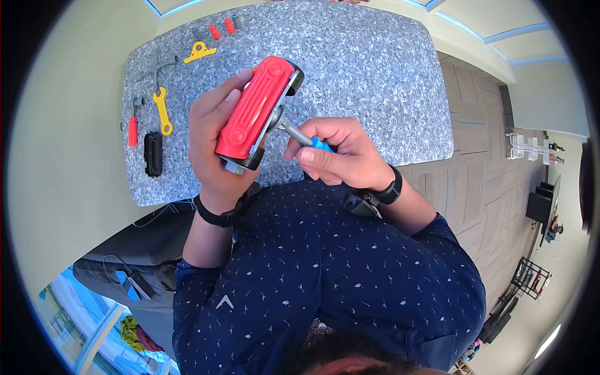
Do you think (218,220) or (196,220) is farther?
(196,220)

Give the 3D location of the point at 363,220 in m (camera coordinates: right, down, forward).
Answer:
(0.091, 0.051, 0.273)

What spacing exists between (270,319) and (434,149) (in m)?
0.58

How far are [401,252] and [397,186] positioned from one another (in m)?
0.10

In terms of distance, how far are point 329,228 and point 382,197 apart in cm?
9.0

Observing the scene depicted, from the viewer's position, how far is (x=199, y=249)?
29.4 cm

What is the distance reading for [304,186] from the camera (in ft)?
1.27

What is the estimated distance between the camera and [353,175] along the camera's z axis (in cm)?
21.8

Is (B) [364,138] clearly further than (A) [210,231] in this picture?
No

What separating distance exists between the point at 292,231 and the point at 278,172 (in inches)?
7.30

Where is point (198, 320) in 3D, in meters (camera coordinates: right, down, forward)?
(-0.136, 0.176, 0.176)

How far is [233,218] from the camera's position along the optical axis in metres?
0.28

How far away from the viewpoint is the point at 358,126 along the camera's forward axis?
210mm

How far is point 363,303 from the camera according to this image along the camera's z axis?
0.554ft

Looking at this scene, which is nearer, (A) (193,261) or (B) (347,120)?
(B) (347,120)

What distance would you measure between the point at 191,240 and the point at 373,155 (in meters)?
0.33

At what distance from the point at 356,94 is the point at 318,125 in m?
0.28

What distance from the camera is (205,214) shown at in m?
0.25

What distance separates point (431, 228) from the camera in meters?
0.30

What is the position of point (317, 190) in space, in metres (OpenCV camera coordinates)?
(0.029, 0.009, 0.370)

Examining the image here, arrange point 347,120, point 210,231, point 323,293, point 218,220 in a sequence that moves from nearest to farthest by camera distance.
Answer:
point 323,293, point 347,120, point 218,220, point 210,231

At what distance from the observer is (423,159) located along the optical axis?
46.9cm

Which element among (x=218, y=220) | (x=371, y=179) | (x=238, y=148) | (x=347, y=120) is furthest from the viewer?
(x=218, y=220)
